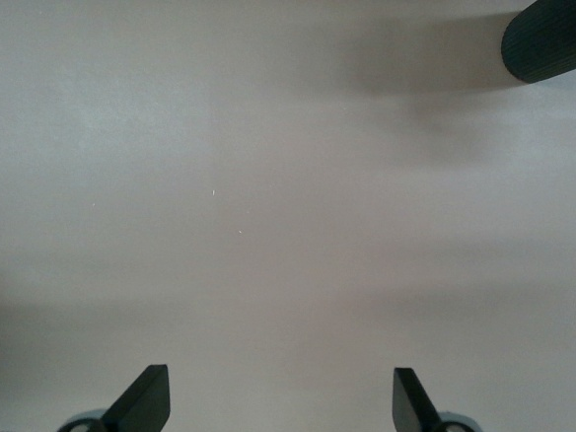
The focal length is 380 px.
the black ribbed cylinder seen at <564, 40> distance from viewpoint: 0.390 metres.
Image up/down needed from the gripper axis for the black ribbed cylinder seen at <564, 40>: Up.
the black ribbed cylinder seen at <564, 40> side-to-side offset from the gripper axis: 0.275 metres right.
